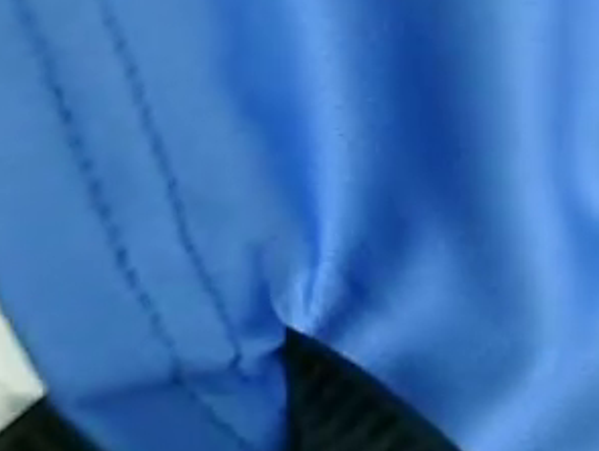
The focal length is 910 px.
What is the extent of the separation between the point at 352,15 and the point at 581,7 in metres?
0.034

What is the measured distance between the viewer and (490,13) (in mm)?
129

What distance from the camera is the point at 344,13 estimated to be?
127 mm

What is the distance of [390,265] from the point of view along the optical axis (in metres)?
0.139

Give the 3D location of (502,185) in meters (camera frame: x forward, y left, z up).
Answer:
(0.137, -0.030, 0.006)

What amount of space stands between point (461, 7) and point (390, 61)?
0.040ft

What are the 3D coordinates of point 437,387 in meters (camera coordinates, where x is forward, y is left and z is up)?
(0.143, -0.021, -0.025)

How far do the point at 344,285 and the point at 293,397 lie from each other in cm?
2.9

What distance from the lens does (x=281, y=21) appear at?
0.410 feet

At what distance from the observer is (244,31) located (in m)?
0.124

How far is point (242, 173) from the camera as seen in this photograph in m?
0.127

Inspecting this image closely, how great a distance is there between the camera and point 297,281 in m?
0.132

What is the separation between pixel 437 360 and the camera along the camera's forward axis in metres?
0.143

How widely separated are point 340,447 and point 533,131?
0.059 meters
